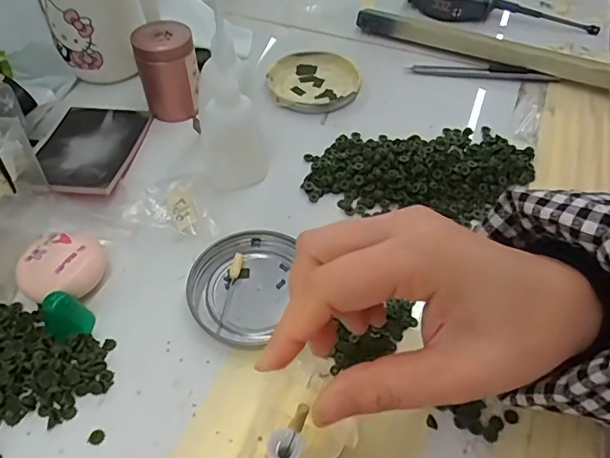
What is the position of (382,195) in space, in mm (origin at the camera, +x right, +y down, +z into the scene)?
(53, -23, 354)

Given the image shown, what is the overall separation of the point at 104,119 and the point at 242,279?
192 millimetres

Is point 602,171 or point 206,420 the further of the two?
point 602,171

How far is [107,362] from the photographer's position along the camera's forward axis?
27.9 centimetres

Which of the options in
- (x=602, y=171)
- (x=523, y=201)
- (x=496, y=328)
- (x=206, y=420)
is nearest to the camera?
(x=496, y=328)

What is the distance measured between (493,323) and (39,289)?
9.52 inches

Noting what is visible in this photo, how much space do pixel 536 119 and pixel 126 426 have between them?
372mm

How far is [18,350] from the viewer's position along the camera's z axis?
27.4 centimetres

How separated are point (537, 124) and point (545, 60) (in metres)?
0.072

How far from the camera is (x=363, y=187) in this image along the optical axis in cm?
35.8

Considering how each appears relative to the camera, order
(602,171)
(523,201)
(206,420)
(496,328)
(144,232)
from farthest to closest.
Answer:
(602,171) > (144,232) > (206,420) > (523,201) > (496,328)

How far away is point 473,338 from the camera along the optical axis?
0.188 meters

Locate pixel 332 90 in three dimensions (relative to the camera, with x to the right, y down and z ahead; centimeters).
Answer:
(2.4, -12.0, 44.4)

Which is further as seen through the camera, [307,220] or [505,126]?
[505,126]

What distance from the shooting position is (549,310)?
0.637 ft

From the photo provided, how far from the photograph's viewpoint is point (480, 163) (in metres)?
0.365

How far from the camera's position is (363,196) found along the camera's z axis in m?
0.357

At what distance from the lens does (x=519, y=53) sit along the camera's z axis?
45.1 centimetres

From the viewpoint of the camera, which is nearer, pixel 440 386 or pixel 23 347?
pixel 440 386

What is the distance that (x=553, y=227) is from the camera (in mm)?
223

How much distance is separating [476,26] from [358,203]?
0.289 m

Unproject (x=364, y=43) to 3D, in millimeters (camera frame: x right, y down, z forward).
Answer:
(58, -180, 496)

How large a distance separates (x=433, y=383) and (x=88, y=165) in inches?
11.21
